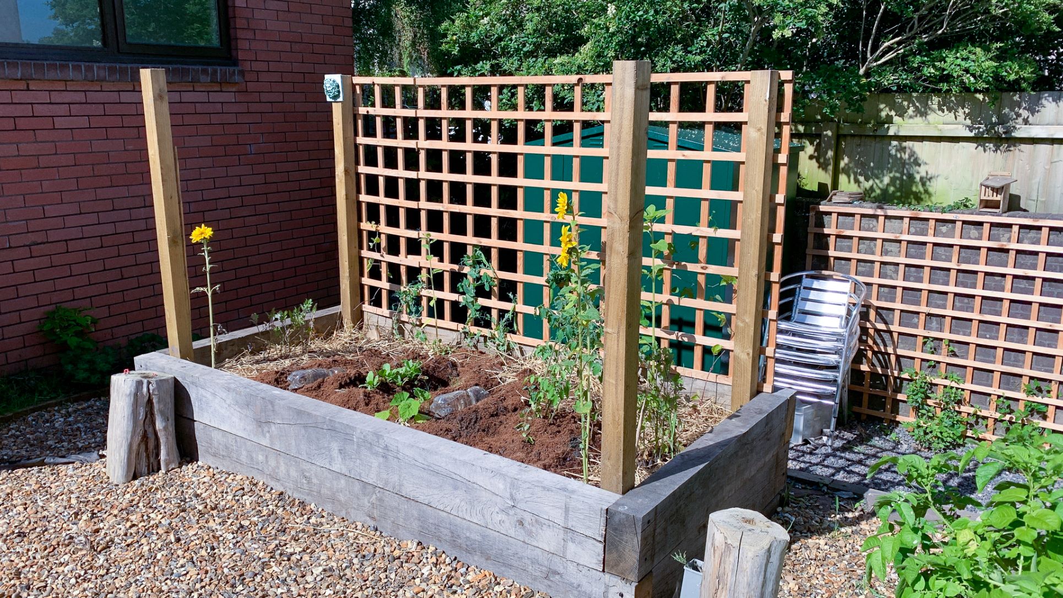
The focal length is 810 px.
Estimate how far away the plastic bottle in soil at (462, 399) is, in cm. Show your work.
Edge pixels: (429, 411), (485, 390)
Physical span ≈ 29.3 cm
Apparent span = √((485 - 429)² + (411 - 390)²) = 60 px
Depth = focal length × physical span / apparent span = 810 × 29.3 / 60 = 395.6 cm
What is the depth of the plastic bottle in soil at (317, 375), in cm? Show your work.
Edge pixels: (288, 388), (344, 369)
Physical span ≈ 31.3 cm
Apparent span = √((344 - 288)² + (388 - 369)²) = 59 px
Depth = focal length × physical span / apparent span = 810 × 31.3 / 59 = 429.7 cm
